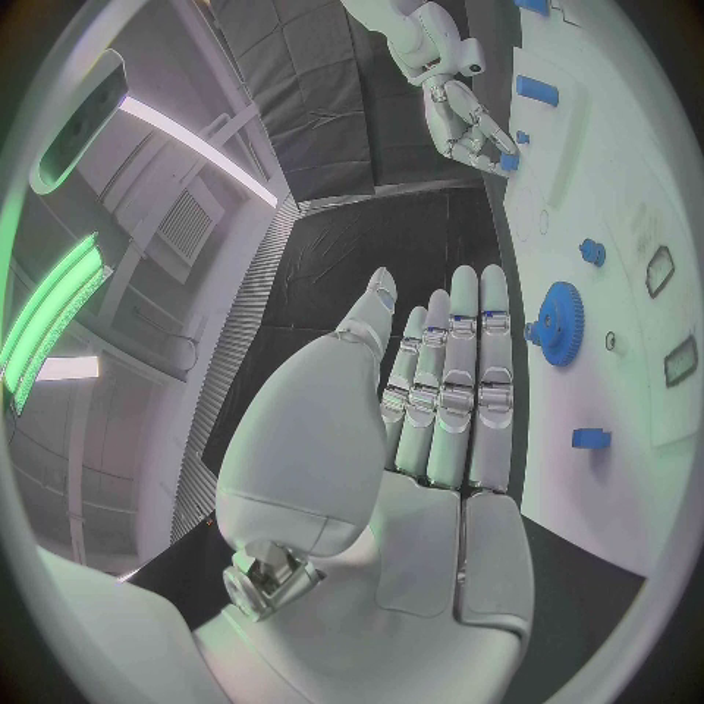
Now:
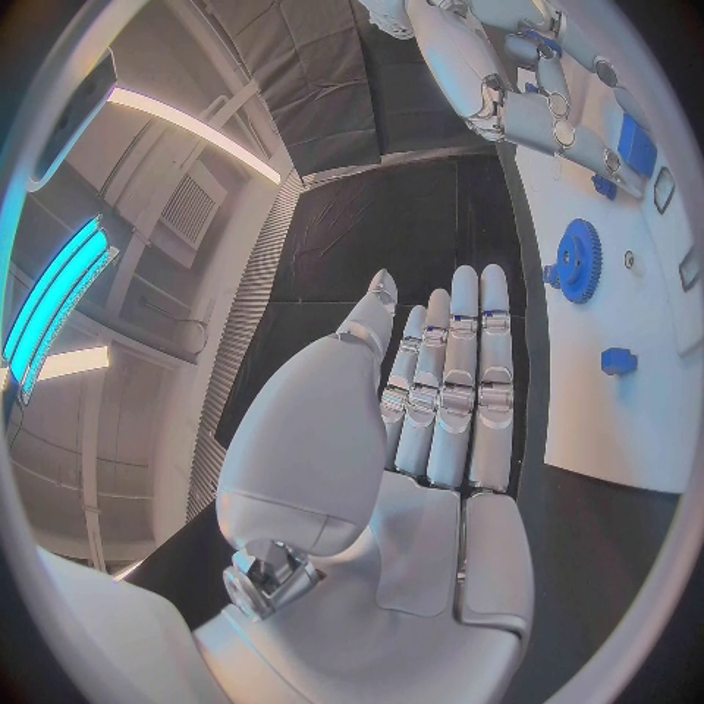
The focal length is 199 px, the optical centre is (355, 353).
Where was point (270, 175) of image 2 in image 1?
[267, 198]
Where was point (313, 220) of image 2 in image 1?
[306, 247]
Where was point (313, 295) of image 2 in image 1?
[304, 322]
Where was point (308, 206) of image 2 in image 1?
[303, 232]
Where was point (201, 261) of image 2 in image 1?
[195, 278]
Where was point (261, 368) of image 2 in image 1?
[251, 392]
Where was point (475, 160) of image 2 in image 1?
[466, 193]
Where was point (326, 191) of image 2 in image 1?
[321, 218]
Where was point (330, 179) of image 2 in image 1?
[325, 207]
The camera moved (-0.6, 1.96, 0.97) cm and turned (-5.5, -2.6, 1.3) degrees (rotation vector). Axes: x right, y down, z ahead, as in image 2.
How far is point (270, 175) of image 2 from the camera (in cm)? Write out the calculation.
Same point in image 1: (267, 198)
Lens distortion: too large to triangulate
Estimated depth ≈ 148.1 cm
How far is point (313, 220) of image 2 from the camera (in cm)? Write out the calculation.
Same point in image 1: (306, 247)
Lens distortion: too large to triangulate
Estimated depth ≈ 113.0 cm
